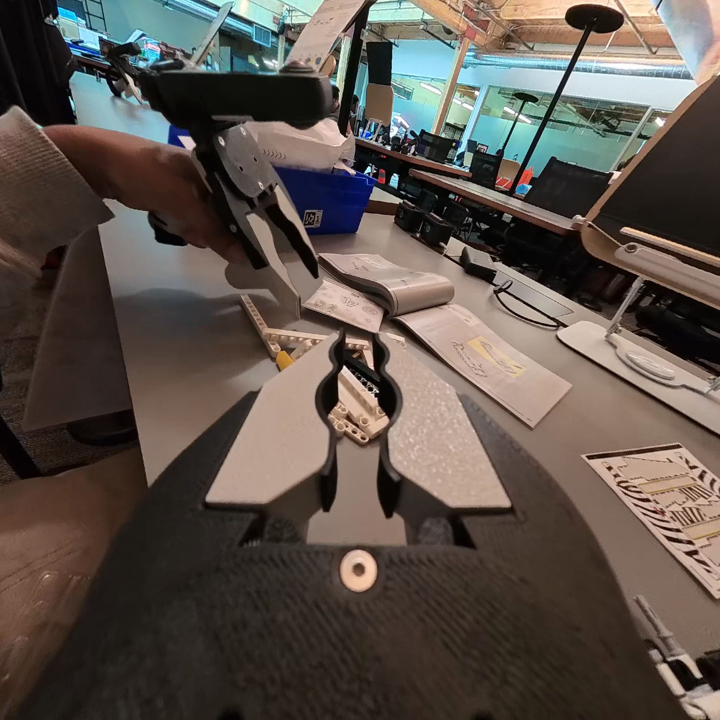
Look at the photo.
How much depth separates the spot at column 74, row 190 from the spot at column 370, row 47? Give it in cm. Roughly is fine.
=> 202
How much distance separates the camera from the spot at column 353, row 275? Give it in cm. Roughly is fine.
=> 40
Give me the range from the camera to the spot at column 190, row 176. Give it in cm. Roughly is fine.
=> 24
The spot at column 523, row 272 is it farther from camera than the spot at column 272, row 209?
=> yes
Depth to the spot at column 281, row 383, please. Give it in cm. Roughly is fine.
=> 10
The spot at column 370, row 47 and the spot at column 272, row 209: distance? Give it in cm. Roughly is fine.
=> 290
